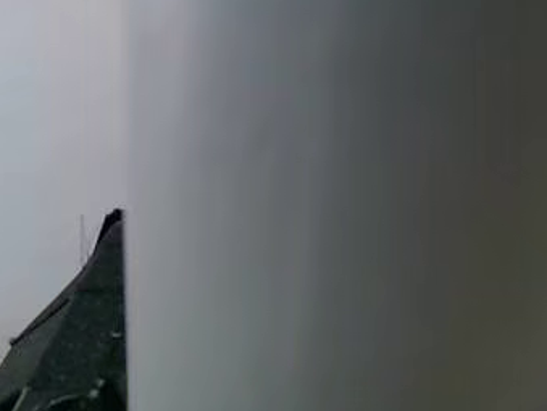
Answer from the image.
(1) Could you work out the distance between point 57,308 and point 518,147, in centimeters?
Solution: 5
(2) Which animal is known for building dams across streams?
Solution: the beaver
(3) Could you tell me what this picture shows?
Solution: A smooth, blurry grey surface fills most of the view, with a dark pointed shape at the lower left against a pale background.
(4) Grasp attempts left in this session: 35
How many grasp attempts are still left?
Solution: 35 grasp attempts
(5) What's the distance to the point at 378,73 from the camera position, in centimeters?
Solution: 5
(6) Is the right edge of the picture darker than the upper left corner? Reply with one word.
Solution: Yes
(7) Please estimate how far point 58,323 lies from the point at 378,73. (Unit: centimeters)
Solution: 4
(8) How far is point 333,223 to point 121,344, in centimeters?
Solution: 3
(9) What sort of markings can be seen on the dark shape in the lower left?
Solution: small pale specks
